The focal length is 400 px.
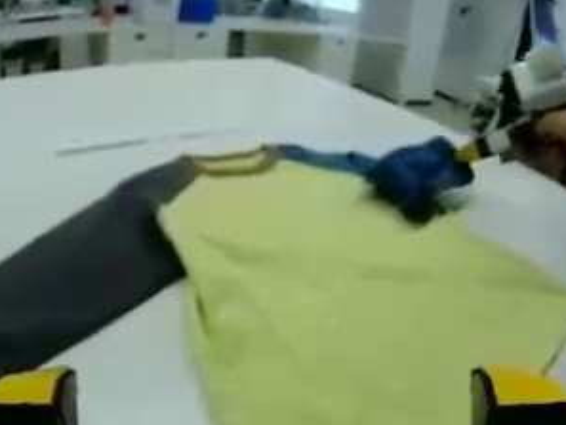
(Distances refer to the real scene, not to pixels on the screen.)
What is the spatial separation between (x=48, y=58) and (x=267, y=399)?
488.4 centimetres

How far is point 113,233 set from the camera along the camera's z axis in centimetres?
34.5

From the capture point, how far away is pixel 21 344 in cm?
22.2

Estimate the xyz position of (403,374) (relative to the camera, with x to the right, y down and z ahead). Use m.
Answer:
(0.082, 0.110, 0.251)

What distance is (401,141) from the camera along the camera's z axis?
2.234 feet

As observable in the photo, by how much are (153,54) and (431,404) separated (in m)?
2.47

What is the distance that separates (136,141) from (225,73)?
0.53 m

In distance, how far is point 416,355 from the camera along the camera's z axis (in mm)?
266

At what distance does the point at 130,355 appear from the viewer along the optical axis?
0.24m

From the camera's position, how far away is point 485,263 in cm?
37.3

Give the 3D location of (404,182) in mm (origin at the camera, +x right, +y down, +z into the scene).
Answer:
(138, -34, 444)

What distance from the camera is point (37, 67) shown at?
149.64 inches

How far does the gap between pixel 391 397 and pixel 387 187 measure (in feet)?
0.92

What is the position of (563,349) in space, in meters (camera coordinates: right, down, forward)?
(0.241, 0.118, 0.271)

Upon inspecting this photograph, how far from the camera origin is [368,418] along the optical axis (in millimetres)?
219

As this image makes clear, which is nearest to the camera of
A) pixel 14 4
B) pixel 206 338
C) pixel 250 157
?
pixel 206 338

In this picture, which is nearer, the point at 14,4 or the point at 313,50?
the point at 313,50

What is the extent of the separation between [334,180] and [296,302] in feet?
0.75

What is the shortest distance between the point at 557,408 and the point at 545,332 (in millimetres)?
275

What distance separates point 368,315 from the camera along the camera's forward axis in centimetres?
30.0

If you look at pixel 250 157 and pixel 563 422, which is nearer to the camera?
pixel 563 422

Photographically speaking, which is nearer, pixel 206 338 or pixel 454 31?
pixel 206 338

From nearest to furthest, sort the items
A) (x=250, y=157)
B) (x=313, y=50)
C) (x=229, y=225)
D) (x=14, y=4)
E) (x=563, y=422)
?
(x=563, y=422), (x=229, y=225), (x=250, y=157), (x=313, y=50), (x=14, y=4)
